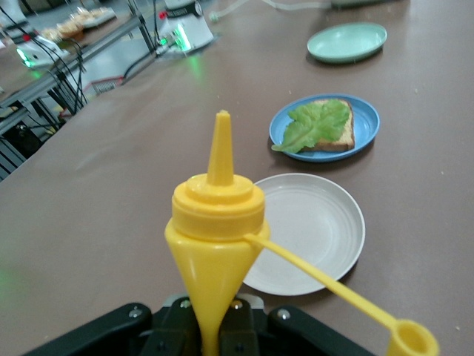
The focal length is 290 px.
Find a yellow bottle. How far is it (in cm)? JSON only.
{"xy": [218, 205], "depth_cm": 10.6}
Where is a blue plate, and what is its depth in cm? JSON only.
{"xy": [366, 115], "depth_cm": 53.9}
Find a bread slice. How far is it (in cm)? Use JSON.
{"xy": [346, 142], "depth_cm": 48.9}
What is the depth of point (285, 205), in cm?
44.4
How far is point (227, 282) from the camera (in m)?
0.109
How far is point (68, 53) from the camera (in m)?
1.534
